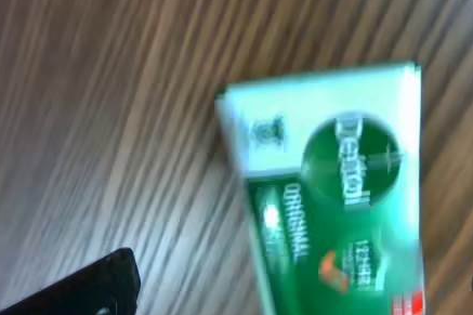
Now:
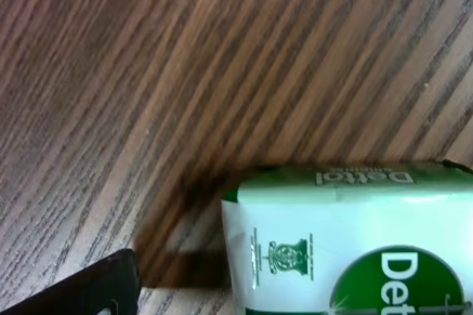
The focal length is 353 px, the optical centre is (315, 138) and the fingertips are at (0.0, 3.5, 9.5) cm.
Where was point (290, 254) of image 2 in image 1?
[269, 127]
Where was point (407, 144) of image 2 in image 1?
[358, 51]
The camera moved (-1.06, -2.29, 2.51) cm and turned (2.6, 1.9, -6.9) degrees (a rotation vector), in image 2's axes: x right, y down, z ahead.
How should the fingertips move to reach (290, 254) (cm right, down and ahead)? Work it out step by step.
In image 1: (269, 127)
Lens distortion: small
Corrected for the turn = (269, 127) rotated by (-2.6, -1.9, 6.9) degrees = (258, 137)
Shift in y = 137 - 254 = -117 px
Pixels from centre = 137 - 138 = -1 px
Depth = (focal length · move down - pixels from centre · move ahead) / shift = (353 · (-2.29) - (-1) · 2.51) / (-117) = (-808.37 - (-2.51)) / (-117) = -805.86 / (-117) = 6.9 cm
Right of the camera = (x - centre x) · depth / focal length = (290 - 315) · 6.9 / 353 = -0.5 cm
Down from the camera = (y - centre y) · depth / focal length = (254 - 138) · 6.9 / 353 = 2.3 cm
From the fingertips = (right, down, depth) - fingertips = (-0.5, 2.3, 6.9) - (0.0, 3.5, 9.5) = (-0.5, -1.2, -2.6) cm
Between the fingers? no
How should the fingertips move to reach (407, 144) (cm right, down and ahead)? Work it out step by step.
In image 1: (358, 51)
Lens distortion: small
Corrected for the turn = (358, 51) rotated by (-2.6, -1.9, 6.9) degrees = (355, 73)
Shift in y = 73 - 144 = -71 px
Pixels from centre = 73 - 138 = -65 px
Depth = (focal length · move down - pixels from centre · move ahead) / shift = (353 · (-2.29) - (-65) · 2.51) / (-71) = (-808.37 - (-163.15)) / (-71) = -645.22 / (-71) = 9.1 cm
Right of the camera = (x - centre x) · depth / focal length = (407 - 315) · 9.1 / 353 = 2.4 cm
Down from the camera = (y - centre y) · depth / focal length = (144 - 138) · 9.1 / 353 = 0.2 cm
From the fingertips = (right, down, depth) - fingertips = (2.4, 0.2, 9.1) - (0.0, 3.5, 9.5) = (2.4, -3.3, -0.4) cm
Between the fingers? no
